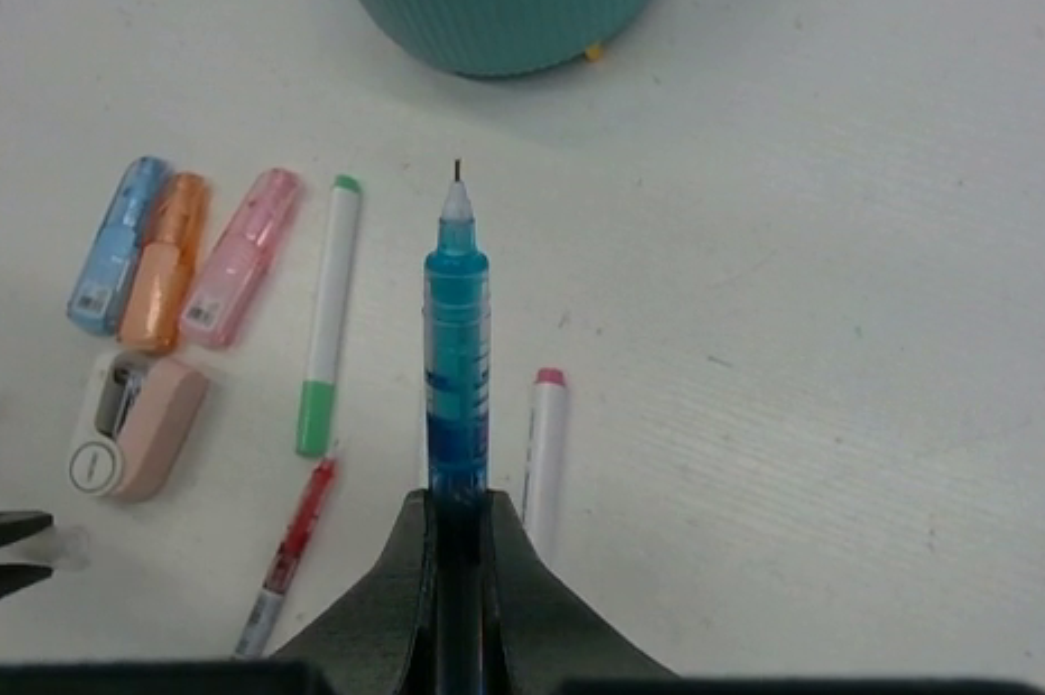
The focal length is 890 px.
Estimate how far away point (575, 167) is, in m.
0.372
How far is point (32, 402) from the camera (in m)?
0.405
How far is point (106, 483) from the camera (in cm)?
35.9
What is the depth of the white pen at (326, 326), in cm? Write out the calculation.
Real size ≈ 12.3 cm
Opposite edges: (310, 457), (346, 176)
Size in the image = sqrt((346 - 310)^2 + (457 - 176)^2) = 283 px
Depth = focal length * real size / size in the image = 890 * 12.3 / 283 = 38.7 cm
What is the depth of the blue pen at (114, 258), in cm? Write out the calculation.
Real size ≈ 8.6 cm
Opposite edges: (87, 331), (152, 157)
Size in the image = sqrt((152 - 87)^2 + (331 - 157)^2) = 186 px
Depth = focal length * real size / size in the image = 890 * 8.6 / 186 = 41.2 cm
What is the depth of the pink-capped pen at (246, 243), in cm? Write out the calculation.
Real size ≈ 8.5 cm
Opposite edges: (199, 343), (282, 168)
Size in the image = sqrt((282 - 199)^2 + (343 - 168)^2) = 194 px
Depth = focal length * real size / size in the image = 890 * 8.5 / 194 = 39.0 cm
